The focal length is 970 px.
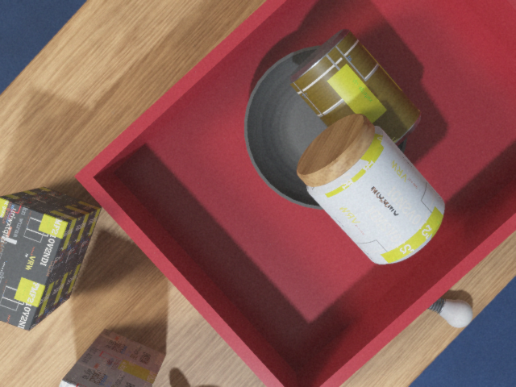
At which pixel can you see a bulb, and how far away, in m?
(453, 311), 0.961 m

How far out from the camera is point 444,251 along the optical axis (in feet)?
3.089

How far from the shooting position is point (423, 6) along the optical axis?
38.04 inches

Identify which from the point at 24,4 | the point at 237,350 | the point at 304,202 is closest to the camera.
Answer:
the point at 237,350

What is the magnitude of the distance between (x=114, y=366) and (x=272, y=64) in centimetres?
33.5

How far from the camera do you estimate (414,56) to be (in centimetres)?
96.9

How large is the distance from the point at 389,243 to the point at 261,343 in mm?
190

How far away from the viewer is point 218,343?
990mm

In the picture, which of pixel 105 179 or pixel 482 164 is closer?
pixel 105 179

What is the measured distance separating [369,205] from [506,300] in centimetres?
103.5

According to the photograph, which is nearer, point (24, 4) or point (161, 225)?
point (161, 225)

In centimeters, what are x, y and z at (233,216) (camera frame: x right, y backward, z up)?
(-2.5, -98.0, -2.3)

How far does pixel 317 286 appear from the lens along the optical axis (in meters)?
0.983

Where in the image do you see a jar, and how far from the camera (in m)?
(371,189), 0.806 m

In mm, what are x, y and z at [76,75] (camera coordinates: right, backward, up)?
(-184, -976, 119)

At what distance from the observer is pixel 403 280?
970 millimetres

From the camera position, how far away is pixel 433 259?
949 mm

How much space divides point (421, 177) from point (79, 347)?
398 mm

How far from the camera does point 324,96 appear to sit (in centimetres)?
86.9
